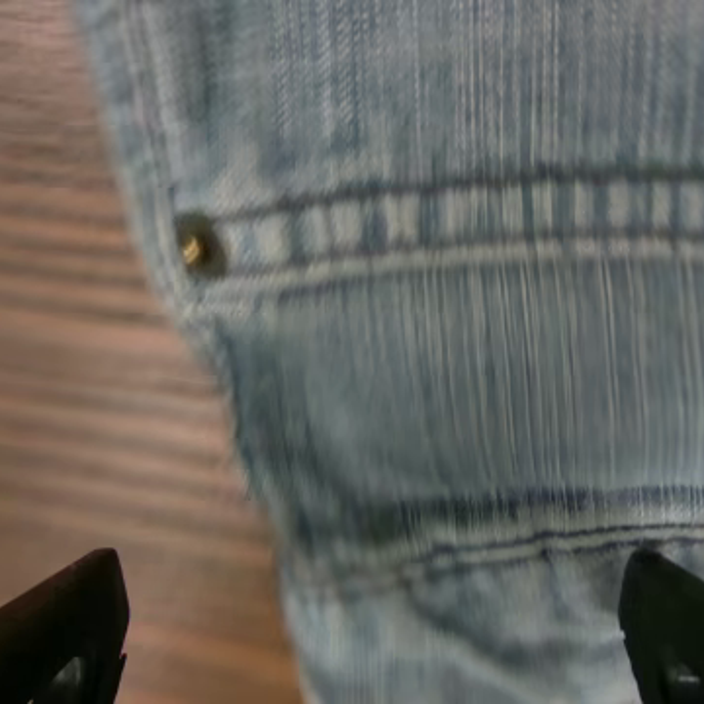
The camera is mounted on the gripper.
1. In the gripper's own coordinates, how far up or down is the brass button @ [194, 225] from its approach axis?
Move 4.9 centimeters up.
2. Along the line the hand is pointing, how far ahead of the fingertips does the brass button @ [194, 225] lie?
Something like 2.2 centimeters.
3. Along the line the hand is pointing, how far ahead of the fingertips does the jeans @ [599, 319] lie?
Something like 1.3 centimeters.
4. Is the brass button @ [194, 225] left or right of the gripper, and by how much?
2.9 centimeters left, approximately.
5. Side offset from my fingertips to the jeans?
Around 3.0 centimeters right.
